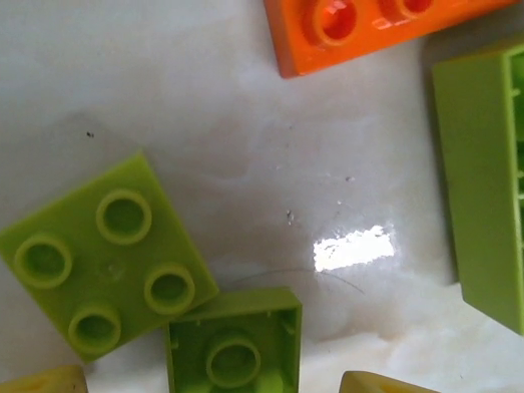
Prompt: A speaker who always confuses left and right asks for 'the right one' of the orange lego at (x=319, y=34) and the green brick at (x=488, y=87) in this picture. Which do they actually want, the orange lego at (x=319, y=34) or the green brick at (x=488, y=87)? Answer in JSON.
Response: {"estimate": "the orange lego"}

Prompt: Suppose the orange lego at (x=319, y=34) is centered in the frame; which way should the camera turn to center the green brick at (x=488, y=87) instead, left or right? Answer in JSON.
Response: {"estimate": "right"}

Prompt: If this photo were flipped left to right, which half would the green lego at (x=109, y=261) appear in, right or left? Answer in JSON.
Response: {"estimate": "right"}

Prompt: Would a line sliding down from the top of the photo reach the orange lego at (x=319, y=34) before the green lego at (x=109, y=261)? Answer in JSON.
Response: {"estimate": "yes"}

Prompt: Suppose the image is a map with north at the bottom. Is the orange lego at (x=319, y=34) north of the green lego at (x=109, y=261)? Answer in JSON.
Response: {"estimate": "no"}

